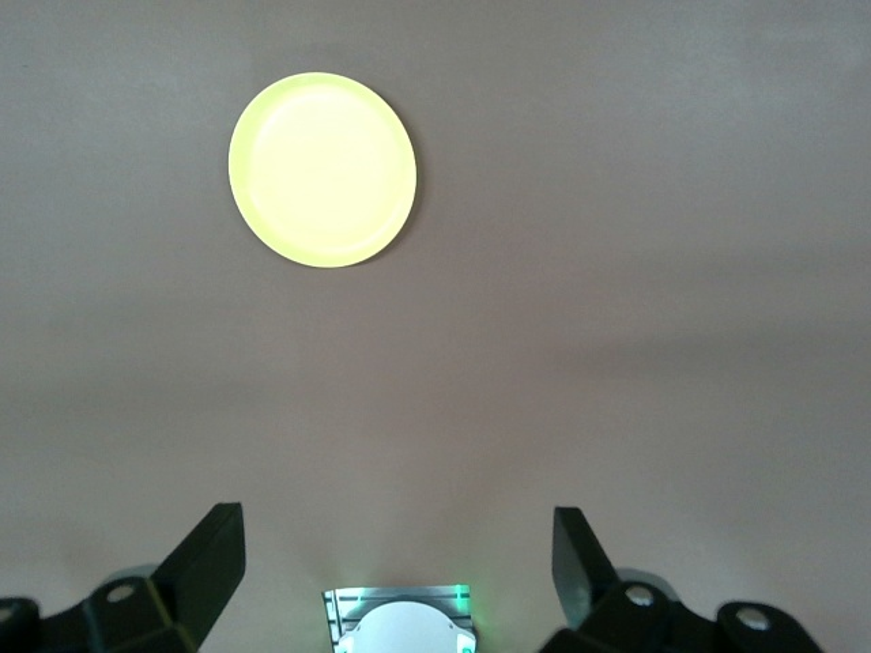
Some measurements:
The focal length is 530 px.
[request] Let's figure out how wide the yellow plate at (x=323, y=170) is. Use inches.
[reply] I'd estimate 7.4 in.
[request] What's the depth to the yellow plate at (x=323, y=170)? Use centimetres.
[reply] Depth: 53.0 cm.
